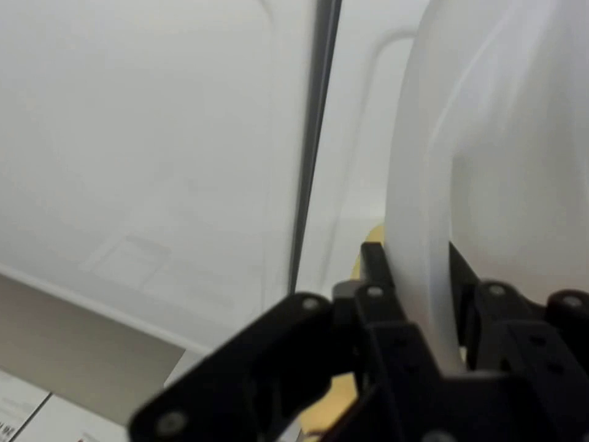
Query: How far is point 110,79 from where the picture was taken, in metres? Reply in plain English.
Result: The camera sees point 110,79 at a depth of 0.456m.
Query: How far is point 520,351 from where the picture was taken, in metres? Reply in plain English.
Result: The camera sees point 520,351 at a depth of 0.091m.
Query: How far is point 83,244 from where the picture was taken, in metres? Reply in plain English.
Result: The camera sees point 83,244 at a depth of 0.698m.
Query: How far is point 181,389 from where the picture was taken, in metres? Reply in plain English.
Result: The camera sees point 181,389 at a depth of 0.091m.
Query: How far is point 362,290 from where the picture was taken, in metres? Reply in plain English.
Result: The camera sees point 362,290 at a depth of 0.128m.
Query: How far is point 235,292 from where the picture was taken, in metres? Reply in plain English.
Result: The camera sees point 235,292 at a depth of 0.638m.
